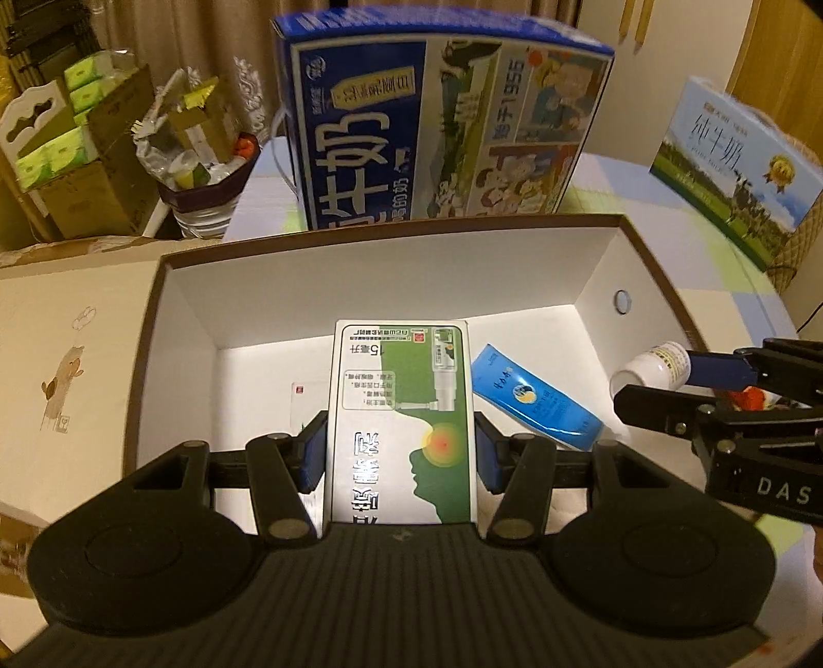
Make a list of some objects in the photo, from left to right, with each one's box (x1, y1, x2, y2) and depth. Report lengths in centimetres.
1. brown cardboard box: [37, 67, 157, 239]; 70.9 cm
2. white open box: [126, 215, 705, 485]; 28.5 cm
3. brown cardboard box: [168, 77, 240, 164]; 76.1 cm
4. blue milk carton box: [273, 7, 613, 229]; 24.5 cm
5. blue tube: [471, 344, 602, 451]; 29.8 cm

